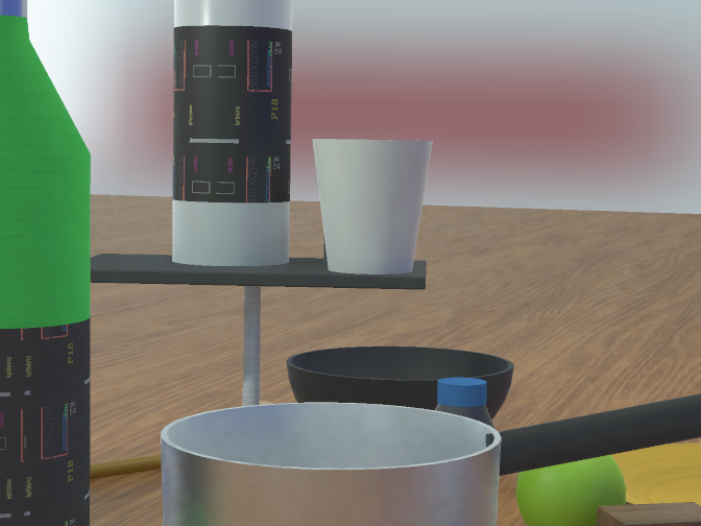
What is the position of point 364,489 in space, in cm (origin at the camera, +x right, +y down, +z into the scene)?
(0.6, 10.2, 66.7)

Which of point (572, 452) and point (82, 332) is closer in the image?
point (82, 332)

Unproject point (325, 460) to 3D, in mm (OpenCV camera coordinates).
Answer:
(-14, 110, 832)

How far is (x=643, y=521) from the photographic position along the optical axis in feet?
2.73

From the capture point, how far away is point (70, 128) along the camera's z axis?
2.269 feet

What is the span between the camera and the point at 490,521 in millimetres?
722

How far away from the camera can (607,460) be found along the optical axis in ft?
2.91

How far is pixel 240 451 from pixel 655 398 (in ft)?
2.30

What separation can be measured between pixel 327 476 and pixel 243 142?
1.063ft

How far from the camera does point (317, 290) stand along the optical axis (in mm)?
2371

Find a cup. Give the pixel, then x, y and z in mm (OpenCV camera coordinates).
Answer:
(371, 202), at (13, -36, 891)

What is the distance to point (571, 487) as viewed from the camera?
2.855 feet

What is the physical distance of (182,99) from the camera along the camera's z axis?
3.101 ft

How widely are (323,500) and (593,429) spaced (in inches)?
6.28

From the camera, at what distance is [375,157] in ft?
2.90

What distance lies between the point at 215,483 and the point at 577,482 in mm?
272

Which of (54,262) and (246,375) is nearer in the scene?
(54,262)

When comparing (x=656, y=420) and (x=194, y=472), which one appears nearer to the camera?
(x=194, y=472)
